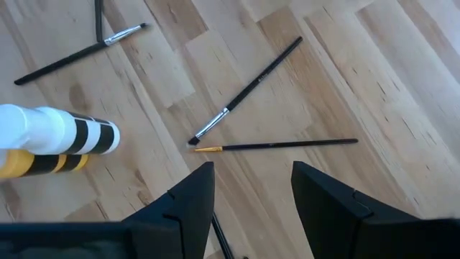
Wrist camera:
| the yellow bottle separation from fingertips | 0.171 m |
